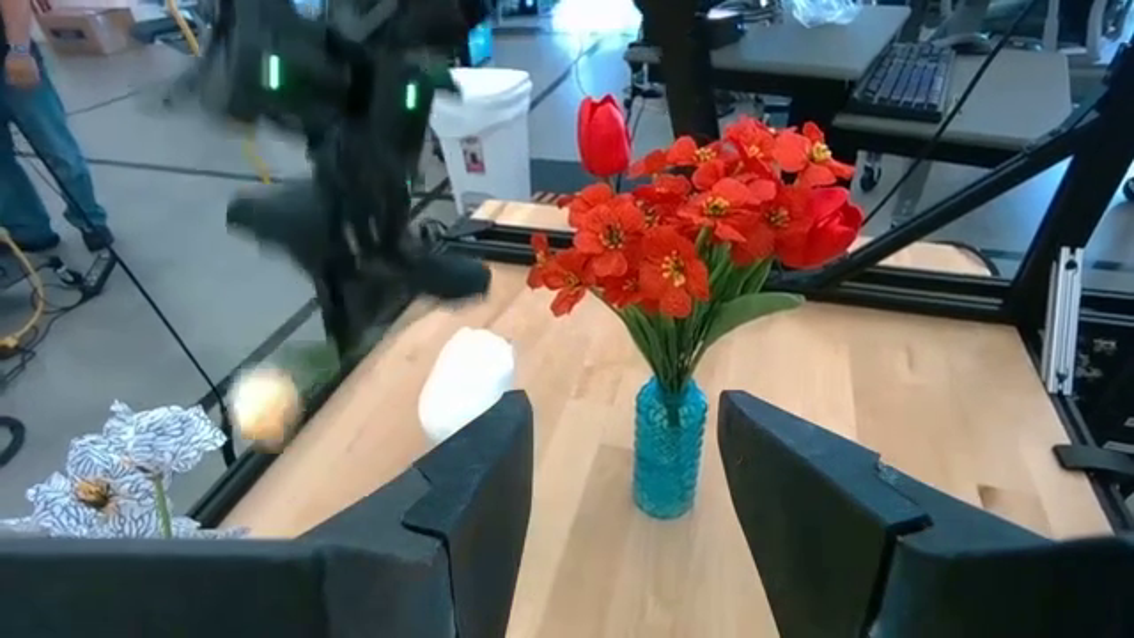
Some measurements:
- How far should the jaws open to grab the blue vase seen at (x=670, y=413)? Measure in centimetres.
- It measures about 5.1 cm.
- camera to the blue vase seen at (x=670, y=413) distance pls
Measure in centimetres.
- That's 42.9 cm.
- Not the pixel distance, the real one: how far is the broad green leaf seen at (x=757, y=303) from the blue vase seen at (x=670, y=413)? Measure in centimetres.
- Looks like 13.6 cm.
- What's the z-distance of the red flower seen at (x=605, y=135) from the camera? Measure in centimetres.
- The camera is 33.1 cm from the red flower seen at (x=605, y=135).
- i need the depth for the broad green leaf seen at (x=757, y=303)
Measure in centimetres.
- Roughly 32.3 cm from the viewpoint.
